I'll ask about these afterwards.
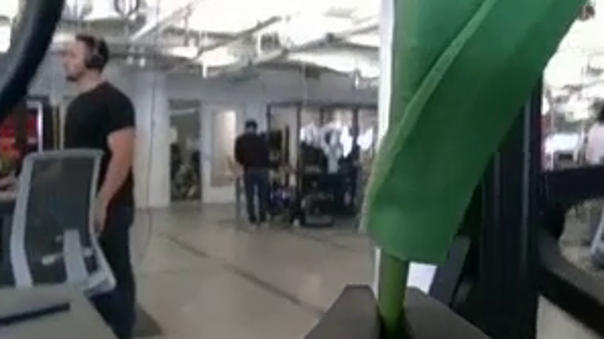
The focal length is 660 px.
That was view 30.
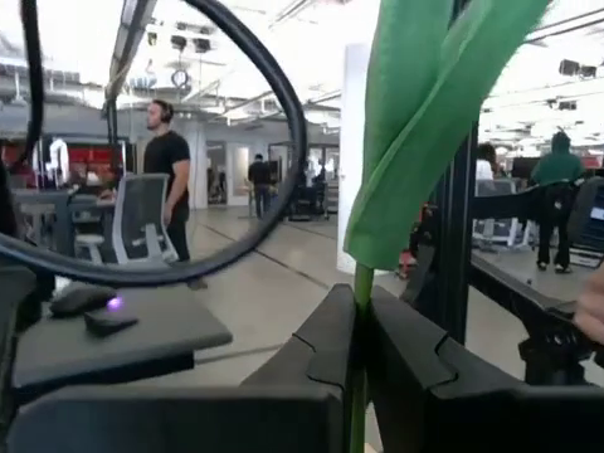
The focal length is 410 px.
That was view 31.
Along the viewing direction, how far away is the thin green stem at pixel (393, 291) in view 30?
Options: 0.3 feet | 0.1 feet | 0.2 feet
0.3 feet
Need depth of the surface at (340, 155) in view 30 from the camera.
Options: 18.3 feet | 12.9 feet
18.3 feet
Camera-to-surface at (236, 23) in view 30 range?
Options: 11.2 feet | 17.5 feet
17.5 feet
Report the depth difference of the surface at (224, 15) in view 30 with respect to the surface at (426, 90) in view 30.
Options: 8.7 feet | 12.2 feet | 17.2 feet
17.2 feet
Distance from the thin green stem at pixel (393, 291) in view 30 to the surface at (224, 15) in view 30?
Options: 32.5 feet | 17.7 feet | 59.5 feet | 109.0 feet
17.7 feet
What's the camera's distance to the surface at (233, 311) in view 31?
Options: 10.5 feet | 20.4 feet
10.5 feet
